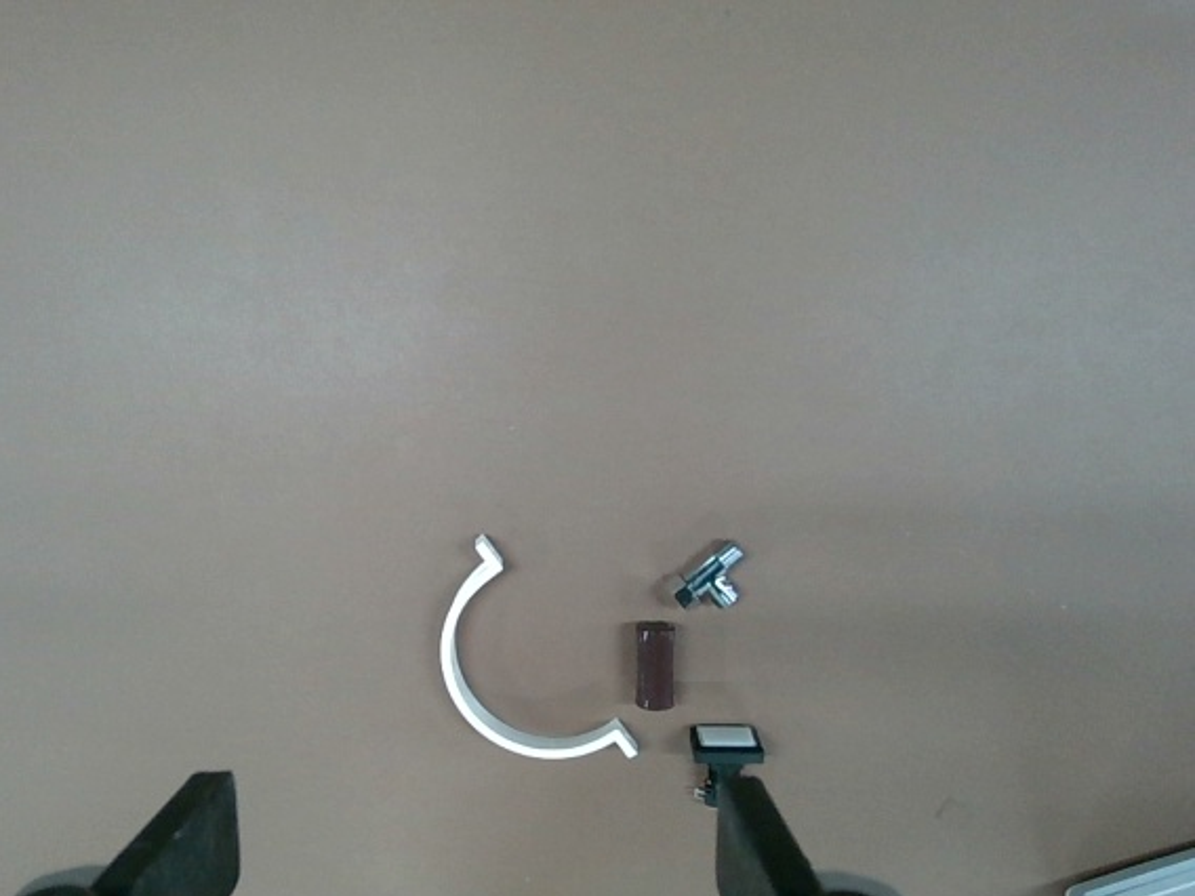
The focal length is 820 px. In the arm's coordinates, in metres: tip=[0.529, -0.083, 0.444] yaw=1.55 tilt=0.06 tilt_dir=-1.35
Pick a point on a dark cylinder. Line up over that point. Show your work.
Dark cylinder: at (655, 636)
Going straight down, the gripper lands at: (550, 535)
Gap right in the image ≈ 0.076 m
Gap up in the image ≈ -0.072 m
Image right, in the arm's axes = (cos(yaw), sin(yaw)) = (cos(1.55), sin(1.55)) = (0.021, 1.000)
Image up, in the arm's axes = (-sin(yaw), cos(yaw)) = (-1.000, 0.021)
Move = gap right × image right + gap up × image up = 0.076 × (0.021, 1.000) + (-0.072) × (-1.000, 0.021) = (0.074, 0.074) m
Goal = tip + move = (0.529, -0.083) + (0.074, 0.074) = (0.603, -0.009) m
Length of the move = √(0.074² + 0.074²) = 0.105 m
Lined up already (within 0.02 m)? 0.105 ≥ 0.02, so no
